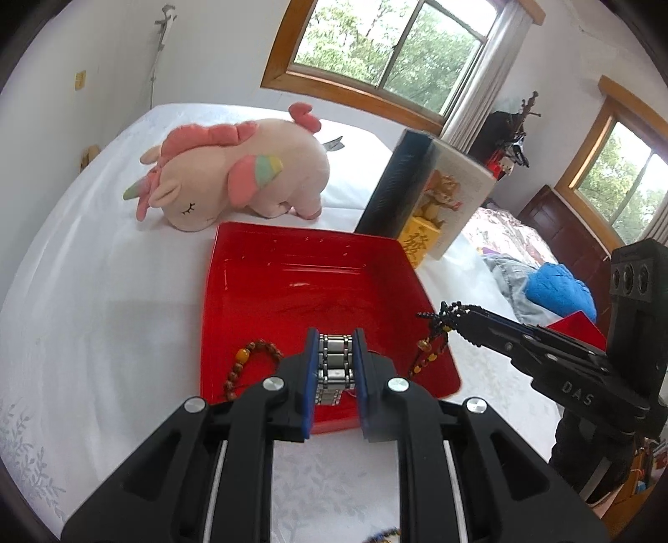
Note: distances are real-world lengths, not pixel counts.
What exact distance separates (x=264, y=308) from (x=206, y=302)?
0.322 feet

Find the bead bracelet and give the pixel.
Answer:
(250, 363)

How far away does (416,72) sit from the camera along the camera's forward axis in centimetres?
147.6

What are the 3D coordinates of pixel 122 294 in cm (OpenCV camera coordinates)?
(-26.4, 2.4, 23.6)

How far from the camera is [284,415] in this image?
6.9 cm

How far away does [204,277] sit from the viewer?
297mm

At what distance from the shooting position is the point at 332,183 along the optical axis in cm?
56.4

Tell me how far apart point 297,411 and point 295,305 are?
25.1 centimetres

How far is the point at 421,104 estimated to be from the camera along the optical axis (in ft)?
5.66

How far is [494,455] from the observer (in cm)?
4.4

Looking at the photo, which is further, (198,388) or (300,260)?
(300,260)

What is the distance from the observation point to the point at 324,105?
1490mm

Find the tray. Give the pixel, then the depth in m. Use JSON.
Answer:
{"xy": [259, 267], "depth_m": 0.339}

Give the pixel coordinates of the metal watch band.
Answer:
(334, 359)

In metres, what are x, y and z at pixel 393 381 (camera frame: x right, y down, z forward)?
(0.020, 0.036, 0.080)

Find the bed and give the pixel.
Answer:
(105, 301)

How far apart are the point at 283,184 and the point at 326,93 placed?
5.068ft

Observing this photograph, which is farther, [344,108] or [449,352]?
[344,108]

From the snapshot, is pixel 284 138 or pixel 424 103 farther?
pixel 424 103

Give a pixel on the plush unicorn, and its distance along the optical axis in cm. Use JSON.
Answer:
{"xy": [250, 175], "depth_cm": 29.3}

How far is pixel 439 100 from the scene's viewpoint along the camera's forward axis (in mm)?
1716

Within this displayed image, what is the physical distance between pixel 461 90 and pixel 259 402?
2.44 m
